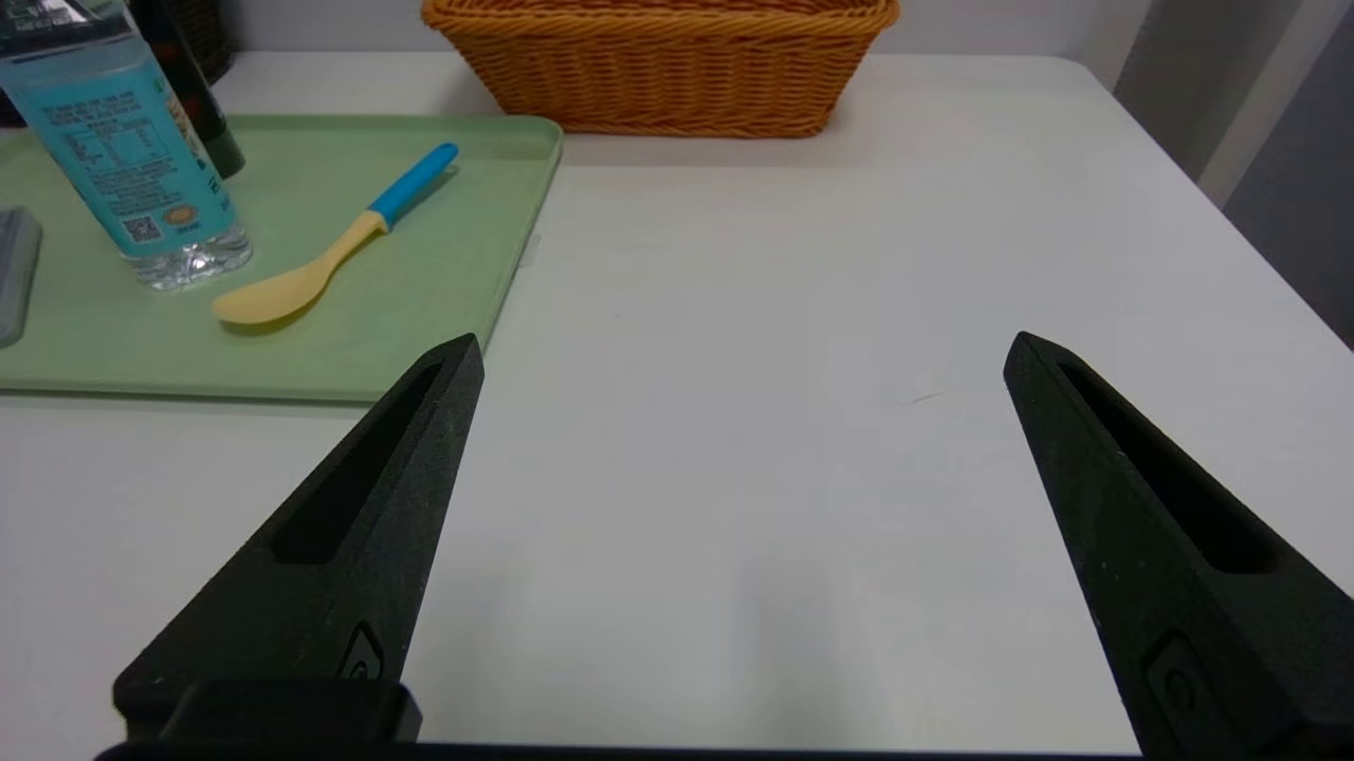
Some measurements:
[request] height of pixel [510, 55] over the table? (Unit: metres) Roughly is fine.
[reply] 0.06
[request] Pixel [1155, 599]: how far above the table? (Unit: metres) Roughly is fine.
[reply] 0.14
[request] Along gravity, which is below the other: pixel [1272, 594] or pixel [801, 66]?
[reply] pixel [801, 66]
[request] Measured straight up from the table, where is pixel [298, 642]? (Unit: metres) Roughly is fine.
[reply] 0.15
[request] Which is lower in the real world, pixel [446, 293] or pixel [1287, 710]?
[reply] pixel [446, 293]
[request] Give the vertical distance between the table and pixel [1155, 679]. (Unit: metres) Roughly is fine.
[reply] 0.14
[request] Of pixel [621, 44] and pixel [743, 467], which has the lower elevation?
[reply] pixel [743, 467]
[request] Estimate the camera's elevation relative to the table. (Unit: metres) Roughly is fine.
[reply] 0.22
